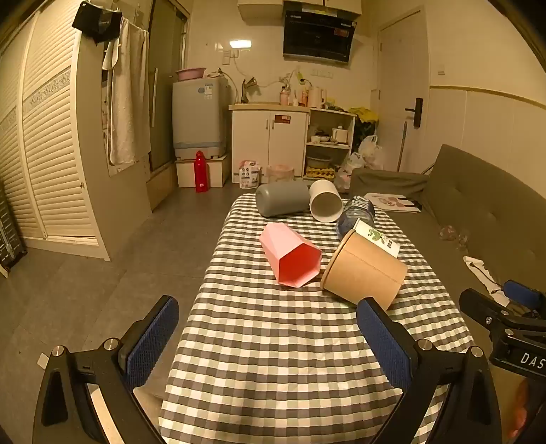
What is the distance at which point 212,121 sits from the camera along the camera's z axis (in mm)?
1754

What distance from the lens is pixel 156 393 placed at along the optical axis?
46.0 centimetres

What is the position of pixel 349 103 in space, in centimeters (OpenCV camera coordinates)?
(86.2, -134.9, 209.9)

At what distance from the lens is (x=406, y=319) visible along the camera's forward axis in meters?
0.227

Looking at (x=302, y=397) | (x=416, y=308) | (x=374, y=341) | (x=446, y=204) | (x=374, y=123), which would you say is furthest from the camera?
(x=374, y=123)

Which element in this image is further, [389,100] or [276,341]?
[389,100]

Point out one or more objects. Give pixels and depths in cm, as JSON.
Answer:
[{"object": "washing machine", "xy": [199, 118], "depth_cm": 172.4}, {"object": "plain white cup", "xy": [325, 201], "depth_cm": 46.8}, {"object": "grey cup", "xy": [282, 198], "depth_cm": 43.9}, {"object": "pink faceted cup", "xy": [291, 256], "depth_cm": 26.0}, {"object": "checked tablecloth", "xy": [275, 348], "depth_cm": 19.9}, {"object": "brown paper cup", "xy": [363, 270], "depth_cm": 21.8}]

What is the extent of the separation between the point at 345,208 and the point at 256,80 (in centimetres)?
222.7

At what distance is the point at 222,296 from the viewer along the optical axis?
260 millimetres

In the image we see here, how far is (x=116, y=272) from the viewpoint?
920mm

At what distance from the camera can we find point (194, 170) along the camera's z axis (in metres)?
1.937

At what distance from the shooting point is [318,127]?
6.906 ft

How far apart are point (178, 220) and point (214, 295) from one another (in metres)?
1.321

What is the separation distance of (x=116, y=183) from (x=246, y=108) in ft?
4.251

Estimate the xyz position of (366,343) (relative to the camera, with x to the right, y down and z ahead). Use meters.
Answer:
(0.107, 0.135, 0.203)

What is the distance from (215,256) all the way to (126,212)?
119.7 centimetres

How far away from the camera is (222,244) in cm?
36.0

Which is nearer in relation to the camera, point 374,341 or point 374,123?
point 374,341
